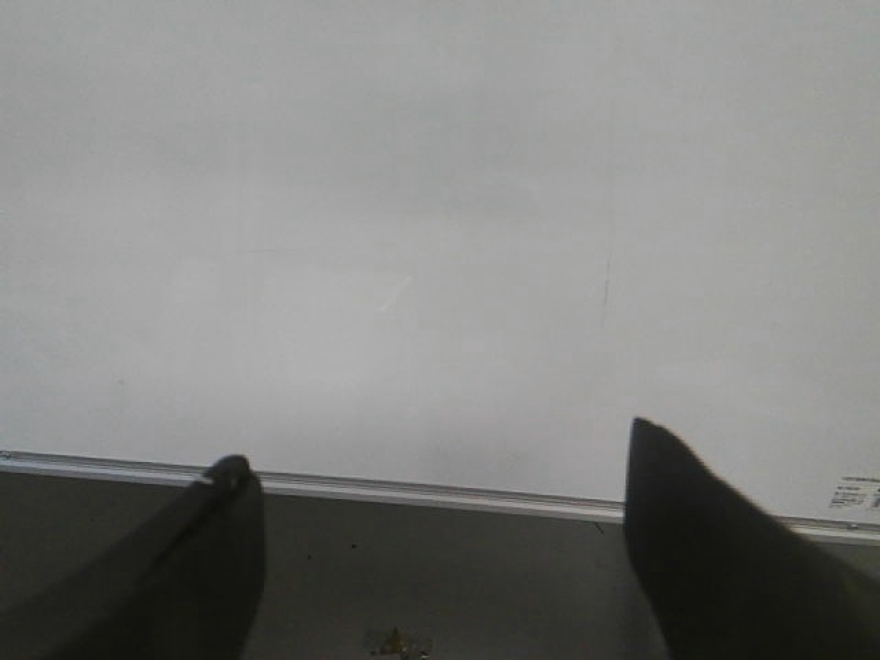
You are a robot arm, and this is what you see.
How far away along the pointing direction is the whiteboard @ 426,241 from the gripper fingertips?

0.226 m.

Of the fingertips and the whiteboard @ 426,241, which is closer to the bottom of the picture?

The fingertips.

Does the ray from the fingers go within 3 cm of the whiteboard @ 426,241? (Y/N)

Y.

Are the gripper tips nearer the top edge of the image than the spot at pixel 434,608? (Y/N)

Y.

